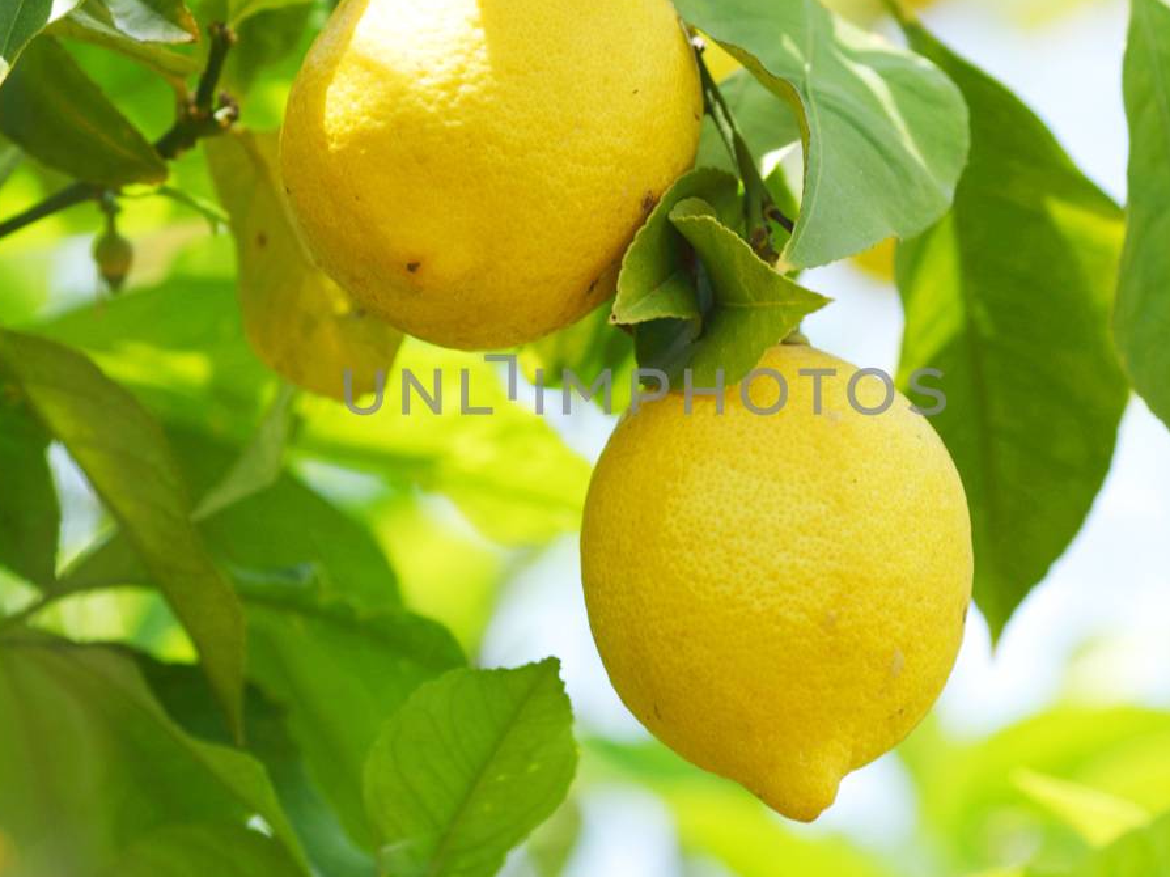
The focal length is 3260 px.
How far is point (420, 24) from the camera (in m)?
0.51
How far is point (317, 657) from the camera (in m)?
0.66
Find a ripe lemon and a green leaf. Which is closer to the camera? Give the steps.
Ripe lemon: pixel (779, 572), depth: about 50.8 cm
Green leaf: pixel (1018, 338), depth: about 63.2 cm
Comparison: 50.8 < 63.2
Answer: ripe lemon
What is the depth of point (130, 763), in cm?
63.1
